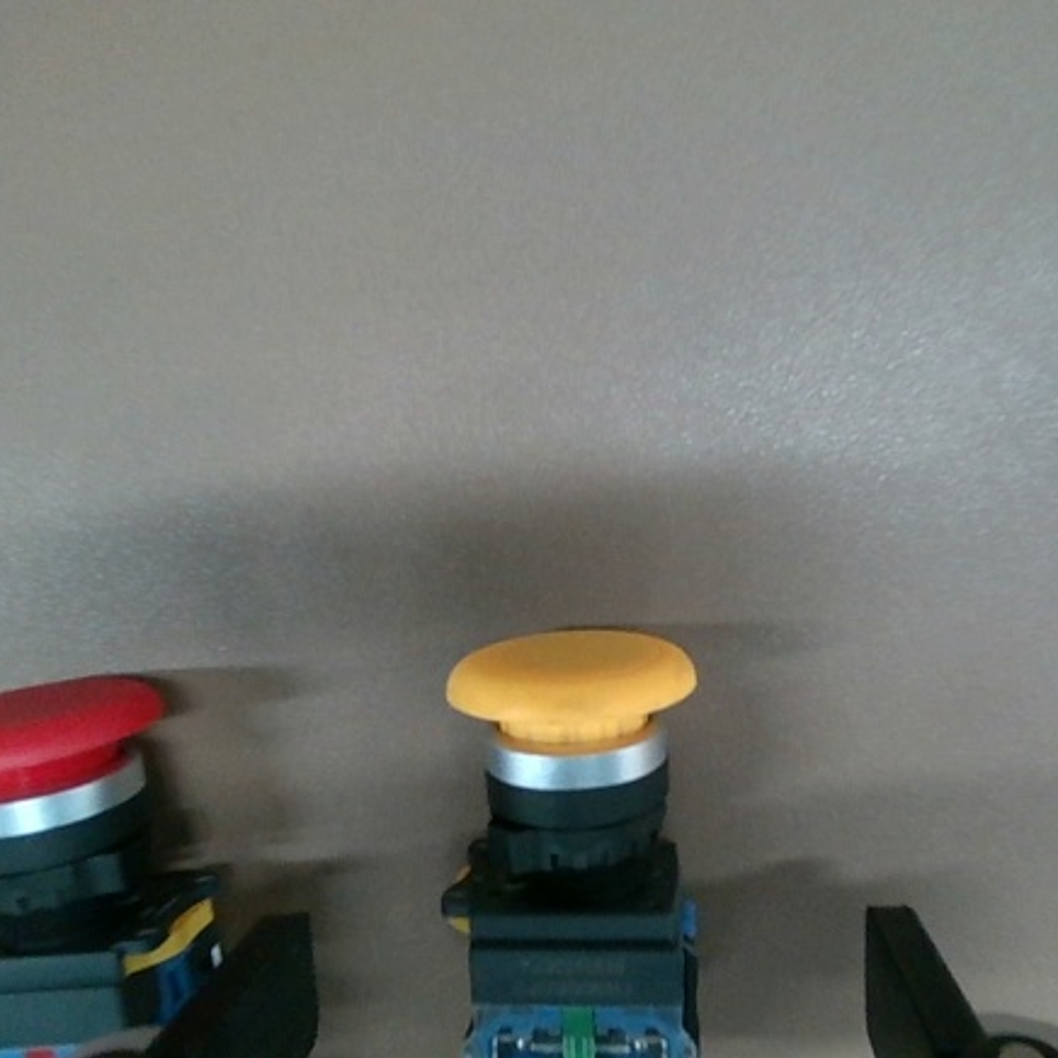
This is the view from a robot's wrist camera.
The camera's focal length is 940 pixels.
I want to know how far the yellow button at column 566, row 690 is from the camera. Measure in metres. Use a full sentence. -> The distance between the lens and the yellow button at column 566, row 690 is 0.144 m.
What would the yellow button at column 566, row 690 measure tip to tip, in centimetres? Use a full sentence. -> The estimated length of the yellow button at column 566, row 690 is 3.9 cm.
